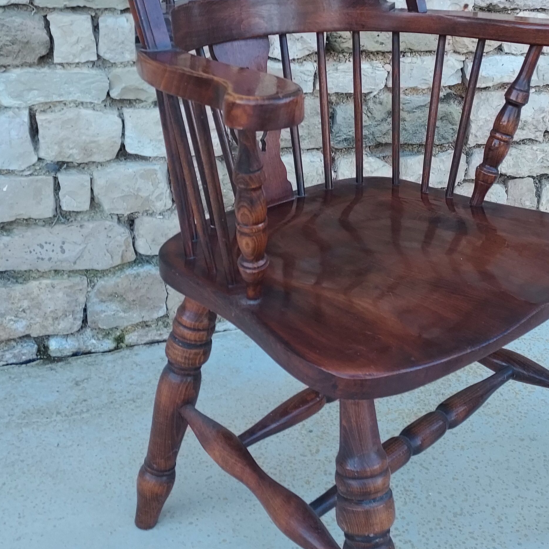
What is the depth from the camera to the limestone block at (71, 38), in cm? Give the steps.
Opposite edges: (71, 13), (71, 63)
Real size across the line of sight ≈ 8.3 cm
Apparent size = 63 − 13 = 50 px
Focal length ≈ 820 px
Distance = focal length × real size ÷ apparent size = 820 × 8.3 ÷ 50 = 136.1 cm
